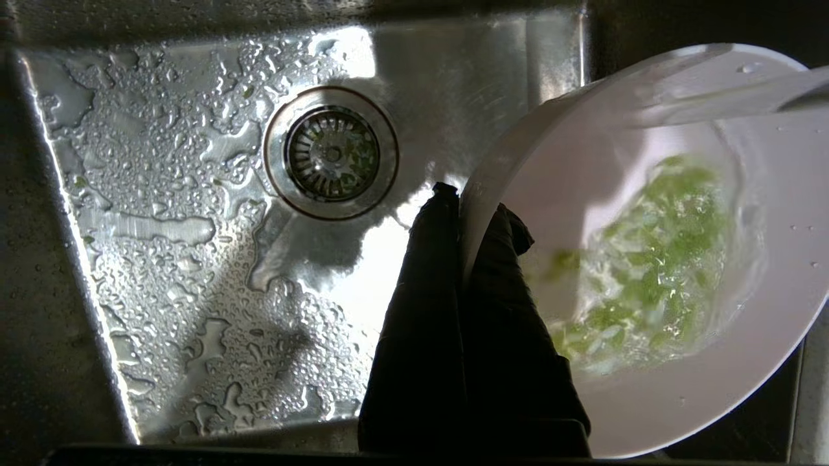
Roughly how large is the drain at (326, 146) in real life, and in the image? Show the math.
Actual size ~ 11.7 cm
Edge pixels: (292, 101), (371, 206)
Size in the image = sqrt((371 - 292)**2 + (206 - 101)**2) = 131 px
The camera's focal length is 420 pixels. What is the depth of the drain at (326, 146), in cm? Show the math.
Distance = focal length * actual size / size in the image = 420 * 11.7 / 131 = 37.5 cm
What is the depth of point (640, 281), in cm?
16.9
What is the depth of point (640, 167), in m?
0.163
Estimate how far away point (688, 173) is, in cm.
16.2
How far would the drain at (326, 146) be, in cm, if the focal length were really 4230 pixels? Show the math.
Distance = focal length * actual size / size in the image = 4230 * 11.7 / 131 = 377.8 cm
